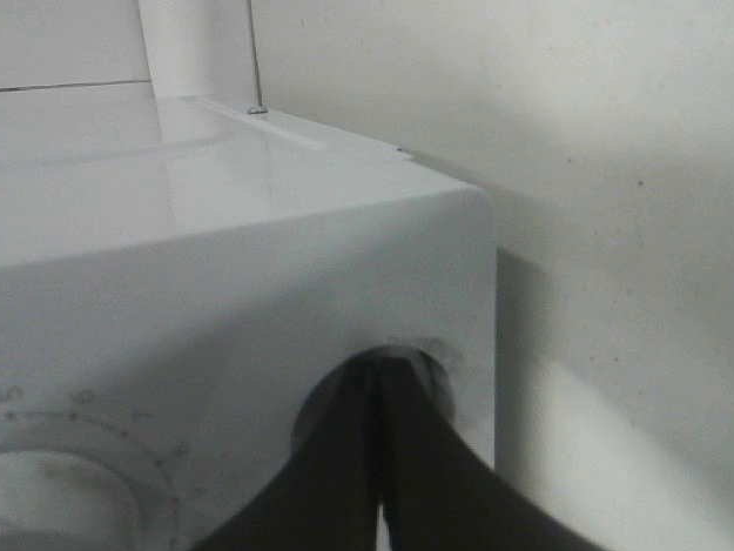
Depth comparison of the surface at (452, 99) and the round button at (437, 369): the farther is the surface at (452, 99).
From where the picture was taken, the surface at (200, 297) is about 0.093 meters away.
In the comparison between the surface at (127, 509) and the surface at (610, 415), the closer to the camera is the surface at (127, 509).
